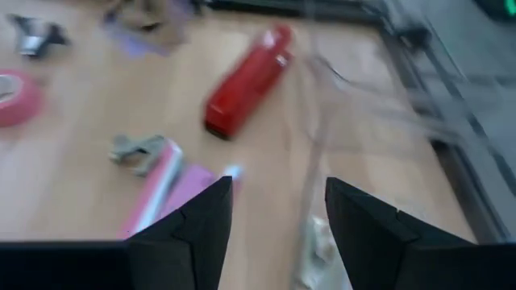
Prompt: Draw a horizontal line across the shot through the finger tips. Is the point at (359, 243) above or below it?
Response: In the shot, the point at (359, 243) is below the finger tips.

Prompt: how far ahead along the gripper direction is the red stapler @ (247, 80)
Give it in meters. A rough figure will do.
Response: Approximately 0.19m.

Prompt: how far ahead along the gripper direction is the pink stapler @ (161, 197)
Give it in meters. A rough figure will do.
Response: Approximately 0.09m.

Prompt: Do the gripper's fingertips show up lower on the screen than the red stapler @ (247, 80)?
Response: Yes.

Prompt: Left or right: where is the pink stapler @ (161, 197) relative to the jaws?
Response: Going by the photo, left.

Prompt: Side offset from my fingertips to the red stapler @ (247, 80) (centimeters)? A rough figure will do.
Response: Estimate: 2cm to the left.

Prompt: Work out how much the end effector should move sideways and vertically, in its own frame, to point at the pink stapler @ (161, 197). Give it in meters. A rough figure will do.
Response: Move 0.09m to the left and 0.06m down.

